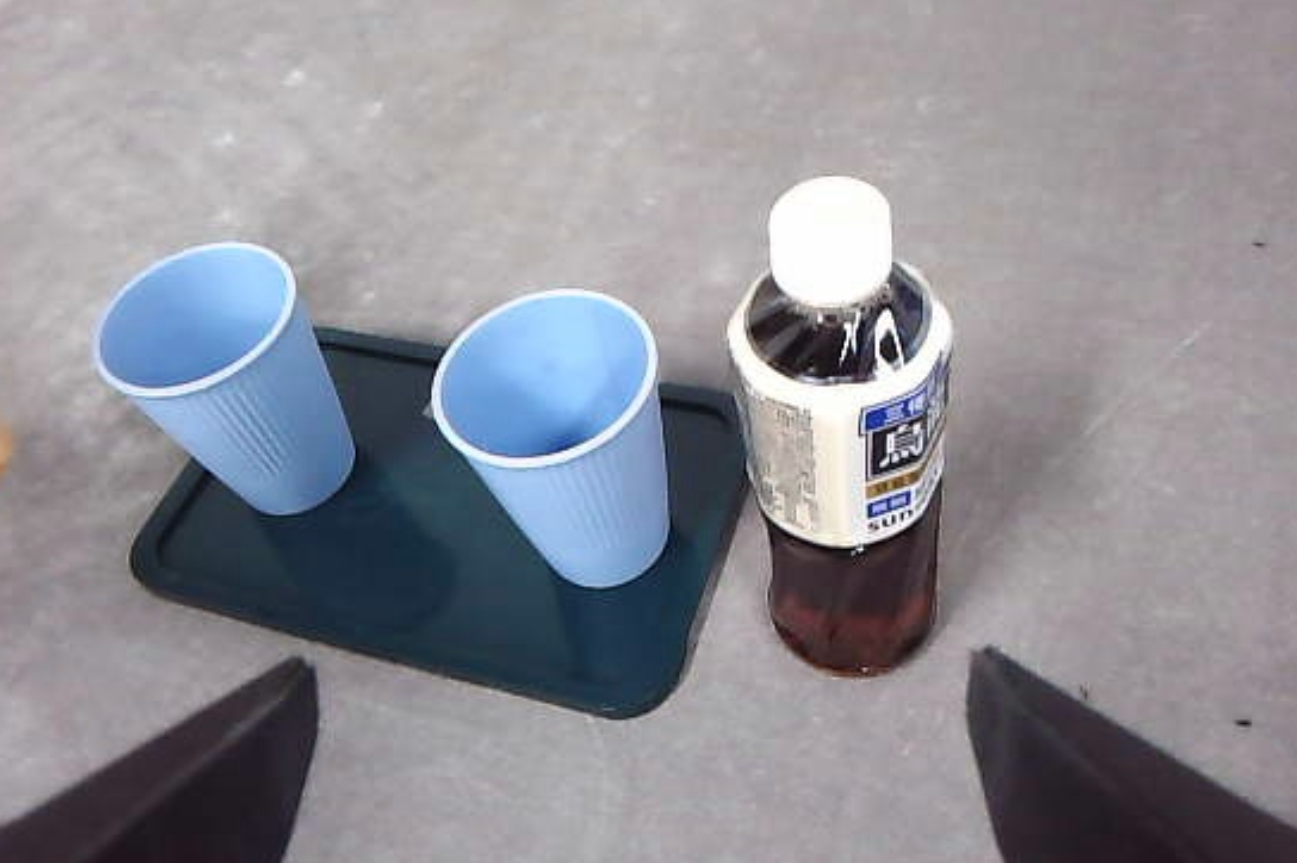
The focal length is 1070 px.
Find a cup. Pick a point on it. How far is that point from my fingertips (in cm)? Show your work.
Where the fingertips would meet: pixel (649, 688), depth: about 12.3 cm
Cup: pixel (206, 339), depth: about 47.7 cm
Forward = object depth - fingertip depth = 47.7 - 12.3 = 35.4 cm
Right of the fingertips: about -19.3 cm
Down from the fingertips: about -7.0 cm
Straight-line distance = sqrt(forward^2 + right^2 + down^2) = sqrt(35.4^2 + (-19.3)^2 + (-7.0)^2) = 40.9 cm
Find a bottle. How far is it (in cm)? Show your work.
Location: (842, 332)
Edges: (742, 425), (942, 425)
Size in pixels = 942 - 742 = 200 px
Actual size: about 5.7 cm
Distance from the camera = focal length * actual size / size in pixels = 1070 * 5.7 / 200 = 30.5 cm
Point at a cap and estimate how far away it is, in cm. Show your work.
Location: (830, 220)
Edges: (829, 177), (829, 306)
Size in pixels = 306 - 177 = 129 px
Actual size: about 3.3 cm
Distance from the camera = focal length * actual size / size in pixels = 1070 * 3.3 / 129 = 27.4 cm
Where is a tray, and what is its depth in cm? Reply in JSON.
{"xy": [408, 570], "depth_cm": 47.1}
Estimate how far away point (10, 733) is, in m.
0.458
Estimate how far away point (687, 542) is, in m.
0.456
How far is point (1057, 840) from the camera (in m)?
0.100
